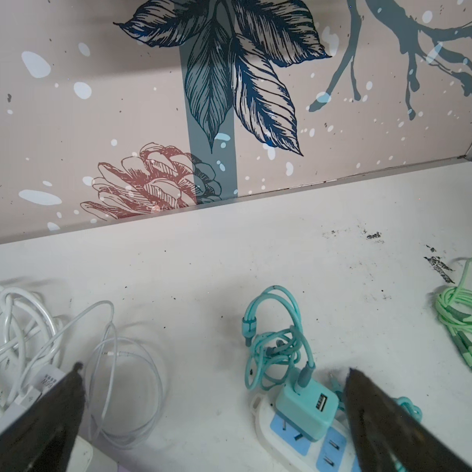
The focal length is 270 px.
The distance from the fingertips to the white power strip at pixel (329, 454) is 0.20 meters.
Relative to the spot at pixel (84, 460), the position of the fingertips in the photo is higher.
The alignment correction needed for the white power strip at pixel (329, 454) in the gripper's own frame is 0.10 meters right and 0.17 meters down.
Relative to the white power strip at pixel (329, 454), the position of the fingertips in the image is higher.
